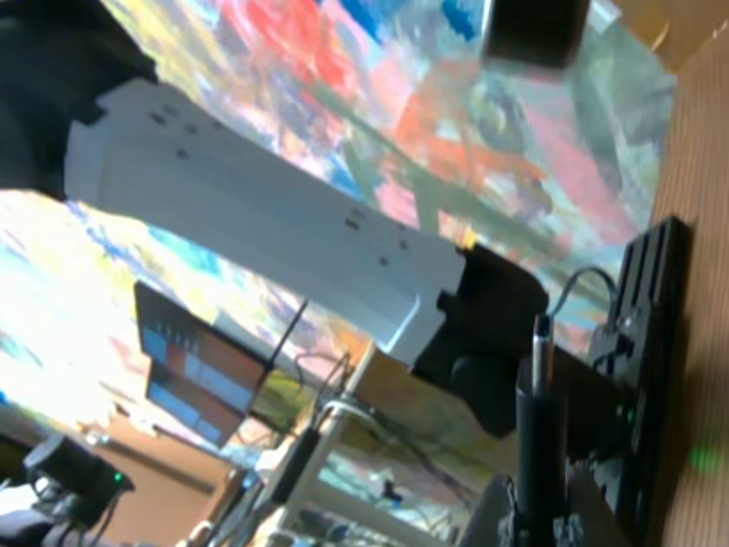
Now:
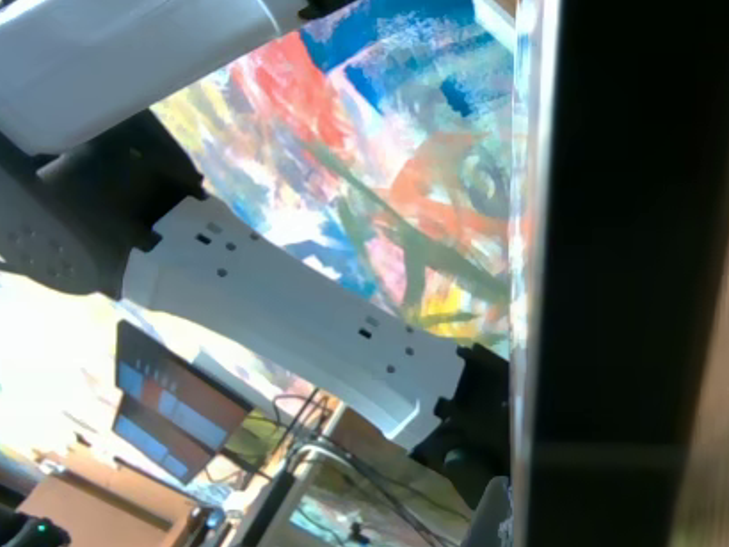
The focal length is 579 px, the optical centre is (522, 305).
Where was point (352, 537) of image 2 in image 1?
[386, 495]
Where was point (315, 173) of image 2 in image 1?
[318, 116]
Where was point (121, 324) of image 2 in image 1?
[138, 286]
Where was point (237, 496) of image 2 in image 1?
[268, 455]
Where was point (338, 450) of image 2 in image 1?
[362, 405]
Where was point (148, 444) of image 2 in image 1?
[181, 410]
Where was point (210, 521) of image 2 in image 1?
[246, 482]
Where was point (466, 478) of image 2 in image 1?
[478, 388]
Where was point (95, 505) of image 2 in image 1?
[140, 472]
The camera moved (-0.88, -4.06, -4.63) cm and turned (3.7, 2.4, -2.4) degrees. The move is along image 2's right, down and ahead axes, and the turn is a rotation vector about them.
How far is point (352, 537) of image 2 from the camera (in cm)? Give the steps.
In image 1: (386, 495)
Lens distortion: small
Corrected for the turn = (386, 495) rotated by (-3.7, -2.4, 2.4) degrees = (348, 533)
Shift in x = 348 − 352 = -4 px, too small to triangulate
Estimated depth ≈ 264.6 cm
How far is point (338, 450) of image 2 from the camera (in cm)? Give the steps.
In image 1: (362, 405)
Lens distortion: small
Corrected for the turn = (362, 405) rotated by (-3.7, -2.4, 2.4) degrees = (328, 438)
Shift in y = 438 − 450 = -12 px
Pixels from centre = 438 − 305 = 133 px
Depth = (focal length × move down − pixels from centre × move ahead) ÷ shift = (579 × (-4.06) − 133 × (-4.63)) ÷ (-12) = (-2350.74 − (-615.79)) ÷ (-12) = -1734.95 ÷ (-12) = 144.6 cm
